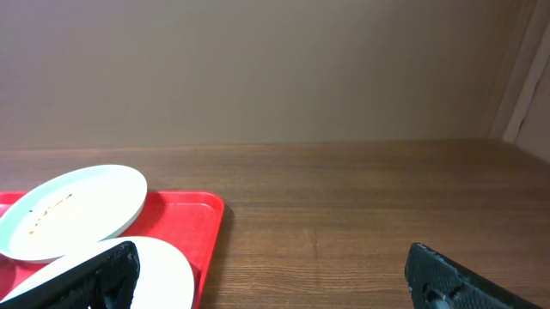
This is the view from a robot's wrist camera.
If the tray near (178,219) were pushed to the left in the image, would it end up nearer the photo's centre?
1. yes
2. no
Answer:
2
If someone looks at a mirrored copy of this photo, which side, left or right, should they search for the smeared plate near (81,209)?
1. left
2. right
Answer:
2
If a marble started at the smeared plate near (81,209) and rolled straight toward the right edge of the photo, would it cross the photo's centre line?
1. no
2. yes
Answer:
2
